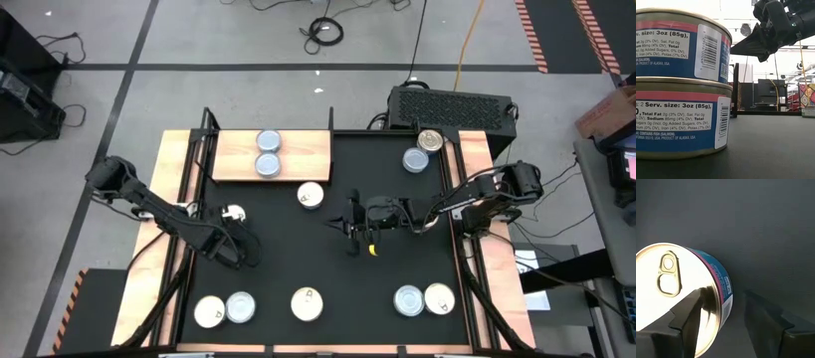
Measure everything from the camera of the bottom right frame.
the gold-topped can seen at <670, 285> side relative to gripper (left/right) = left
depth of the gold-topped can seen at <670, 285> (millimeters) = 114
